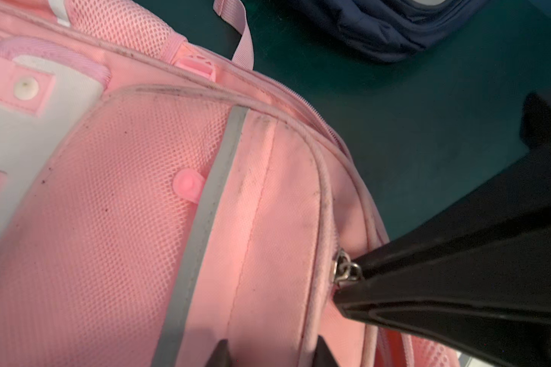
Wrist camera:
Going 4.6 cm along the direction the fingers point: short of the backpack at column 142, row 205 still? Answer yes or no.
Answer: No.
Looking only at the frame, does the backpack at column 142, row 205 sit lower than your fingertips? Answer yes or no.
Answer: No.
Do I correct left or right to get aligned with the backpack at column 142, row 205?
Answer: Left.
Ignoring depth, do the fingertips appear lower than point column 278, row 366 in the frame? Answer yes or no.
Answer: No.
